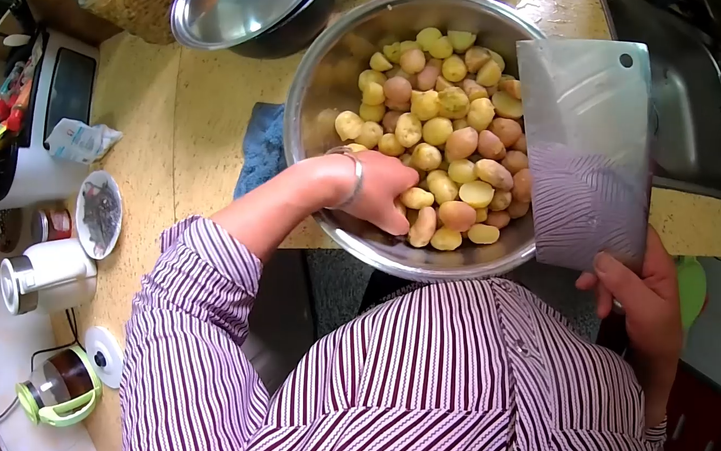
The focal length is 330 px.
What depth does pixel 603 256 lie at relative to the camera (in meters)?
0.215

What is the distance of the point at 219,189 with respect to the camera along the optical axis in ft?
1.608

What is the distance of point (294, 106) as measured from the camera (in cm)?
34.8

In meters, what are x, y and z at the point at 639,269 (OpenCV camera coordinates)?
(0.224, 0.029, 0.196)

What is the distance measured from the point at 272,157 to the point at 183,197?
0.188 metres

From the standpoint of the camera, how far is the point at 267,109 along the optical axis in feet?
1.539

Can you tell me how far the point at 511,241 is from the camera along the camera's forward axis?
36.7 cm

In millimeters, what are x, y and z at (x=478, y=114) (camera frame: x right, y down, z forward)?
(135, -131, 355)

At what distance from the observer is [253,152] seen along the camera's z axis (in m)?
0.467

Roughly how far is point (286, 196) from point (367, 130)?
17.7 cm

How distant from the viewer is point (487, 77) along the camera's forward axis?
0.355 meters

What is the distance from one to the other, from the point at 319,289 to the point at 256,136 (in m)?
0.876

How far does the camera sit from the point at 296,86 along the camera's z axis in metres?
0.346

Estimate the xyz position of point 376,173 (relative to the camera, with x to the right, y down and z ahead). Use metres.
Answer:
(0.015, -0.050, 0.315)

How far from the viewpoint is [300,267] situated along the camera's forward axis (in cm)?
117.4

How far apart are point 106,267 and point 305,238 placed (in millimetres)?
460
